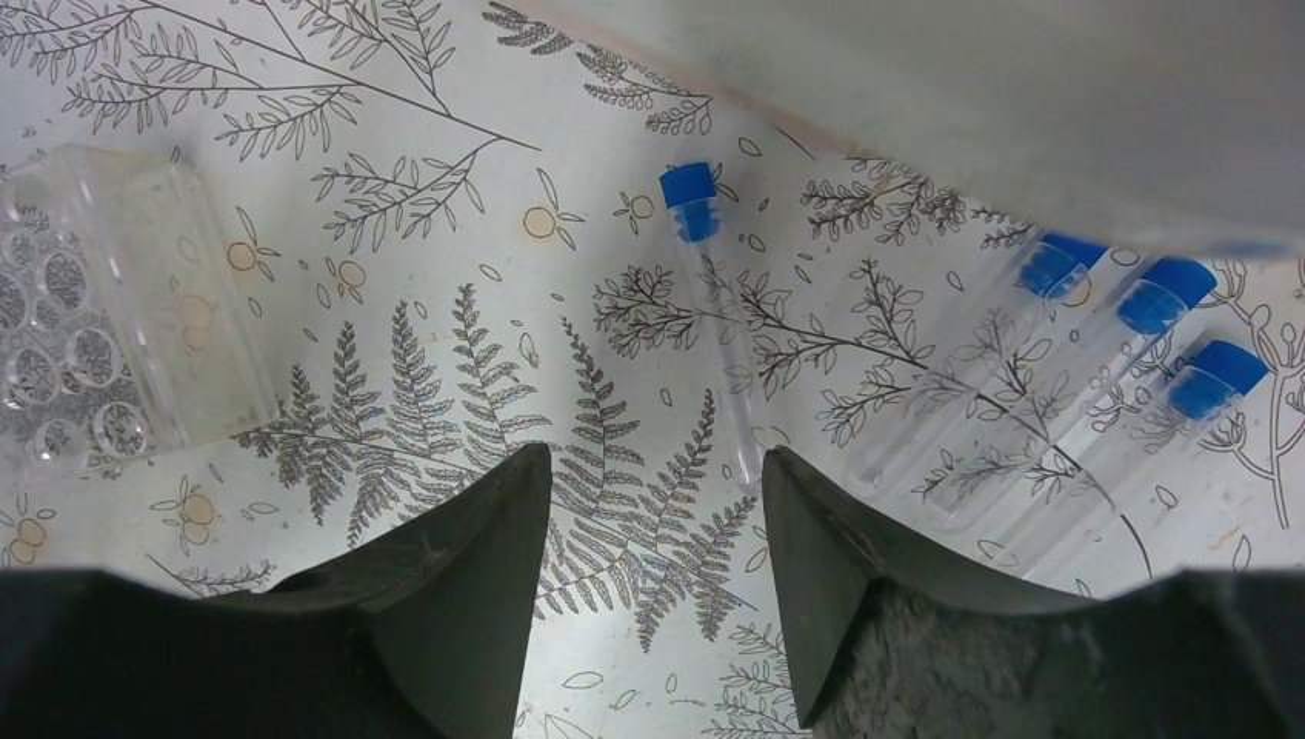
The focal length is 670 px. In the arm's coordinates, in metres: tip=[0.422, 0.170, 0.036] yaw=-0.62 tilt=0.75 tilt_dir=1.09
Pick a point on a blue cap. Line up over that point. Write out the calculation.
Blue cap: pixel (1234, 370)
Where the gripper would land: (671, 429)
Offset right in the picture ≈ 0.131 m
Offset up in the picture ≈ 0.019 m
Picture right, in the arm's axes = (cos(yaw), sin(yaw)) = (cos(-0.62), sin(-0.62)) = (0.814, -0.581)
Picture up, in the arm's axes = (-sin(yaw), cos(yaw)) = (0.581, 0.814)
Move = offset right × picture right + offset up × picture up = 0.131 × (0.814, -0.581) + 0.019 × (0.581, 0.814) = (0.118, -0.061) m
Goal = tip + move = (0.422, 0.170) + (0.118, -0.061) = (0.540, 0.109) m
Distance to move = √(0.118² + (-0.061)²) = 0.133 m
Lined up to begin with (within 0.02 m)? 0.133 ≥ 0.02, so no
